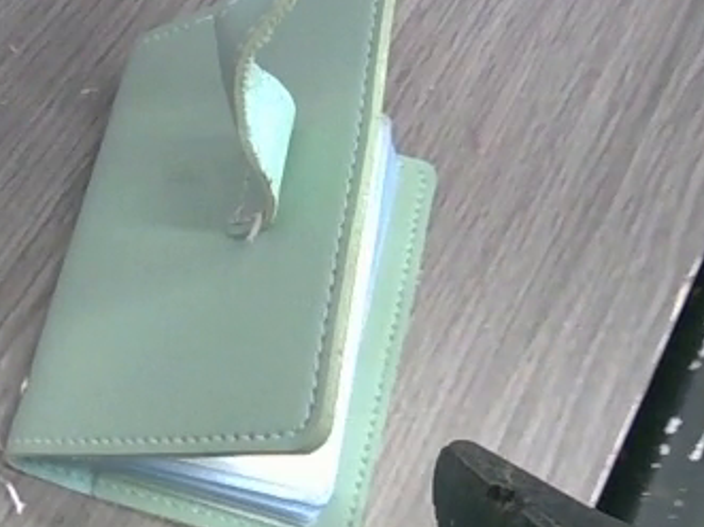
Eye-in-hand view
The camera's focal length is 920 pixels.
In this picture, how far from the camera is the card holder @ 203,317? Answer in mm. 163 millimeters
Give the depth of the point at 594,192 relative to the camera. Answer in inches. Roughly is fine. 10 inches
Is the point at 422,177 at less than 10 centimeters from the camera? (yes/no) no
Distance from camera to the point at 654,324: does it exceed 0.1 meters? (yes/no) yes
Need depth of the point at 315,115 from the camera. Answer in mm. 168 millimeters
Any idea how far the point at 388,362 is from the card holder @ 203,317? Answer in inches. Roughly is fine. 3 inches
